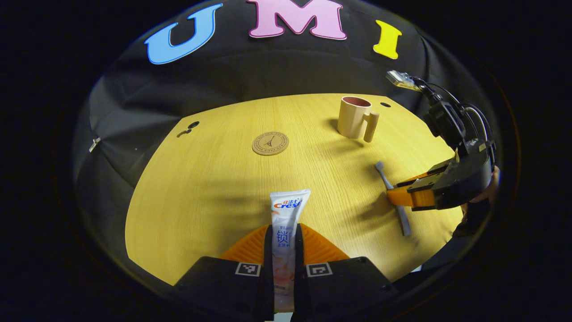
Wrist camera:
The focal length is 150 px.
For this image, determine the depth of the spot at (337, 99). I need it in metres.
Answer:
0.529 metres
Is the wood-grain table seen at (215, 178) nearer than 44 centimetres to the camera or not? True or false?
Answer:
true
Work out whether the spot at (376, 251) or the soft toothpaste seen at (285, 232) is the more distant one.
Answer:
the spot at (376, 251)
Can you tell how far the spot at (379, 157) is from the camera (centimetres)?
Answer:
28.9 centimetres
